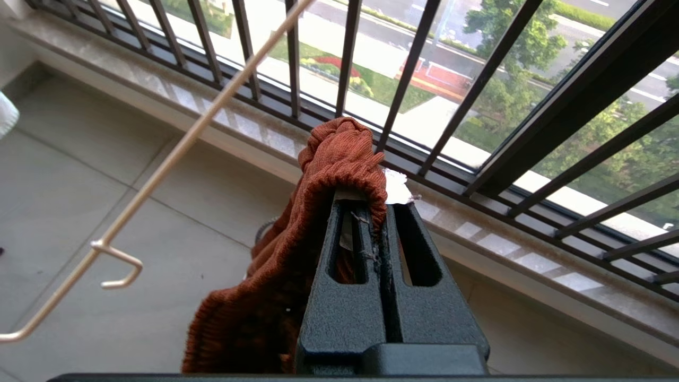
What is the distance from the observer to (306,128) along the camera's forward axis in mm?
1031

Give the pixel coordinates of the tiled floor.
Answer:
(106, 201)

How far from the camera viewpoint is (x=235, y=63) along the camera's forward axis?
1.052m

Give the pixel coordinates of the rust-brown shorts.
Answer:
(297, 254)
